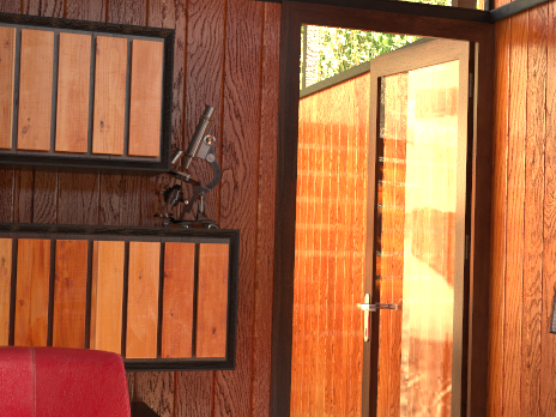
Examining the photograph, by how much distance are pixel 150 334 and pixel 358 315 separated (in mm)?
1939

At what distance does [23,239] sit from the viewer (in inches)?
110

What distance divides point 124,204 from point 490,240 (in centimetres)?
121

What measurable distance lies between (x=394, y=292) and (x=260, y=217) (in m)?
0.87

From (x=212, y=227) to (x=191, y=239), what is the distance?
0.32 ft

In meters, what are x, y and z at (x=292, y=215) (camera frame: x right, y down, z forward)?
(0.05, 0.02, 3.32)

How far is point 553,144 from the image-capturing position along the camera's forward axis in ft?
10.3

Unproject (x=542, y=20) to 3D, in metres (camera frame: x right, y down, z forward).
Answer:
(0.82, -0.58, 3.24)

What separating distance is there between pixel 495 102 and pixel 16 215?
5.15 feet

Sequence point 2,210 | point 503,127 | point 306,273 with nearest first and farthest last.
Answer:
point 2,210 → point 503,127 → point 306,273

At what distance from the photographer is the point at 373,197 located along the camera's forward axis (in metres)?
4.11

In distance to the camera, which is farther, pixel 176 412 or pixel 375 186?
pixel 375 186

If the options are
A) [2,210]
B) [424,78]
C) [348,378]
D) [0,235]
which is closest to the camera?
[0,235]

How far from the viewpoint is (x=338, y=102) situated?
16.6 ft

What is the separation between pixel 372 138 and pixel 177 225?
4.49 feet

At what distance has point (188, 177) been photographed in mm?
2997

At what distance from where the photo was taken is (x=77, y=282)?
2.83 m

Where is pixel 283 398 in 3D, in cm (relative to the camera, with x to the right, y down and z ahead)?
(2, 59, 330)

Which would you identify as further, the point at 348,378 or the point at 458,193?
the point at 348,378

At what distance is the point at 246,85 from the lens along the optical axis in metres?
3.30

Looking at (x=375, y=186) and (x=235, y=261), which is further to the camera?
(x=375, y=186)

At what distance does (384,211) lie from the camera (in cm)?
405

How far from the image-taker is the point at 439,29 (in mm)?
3478
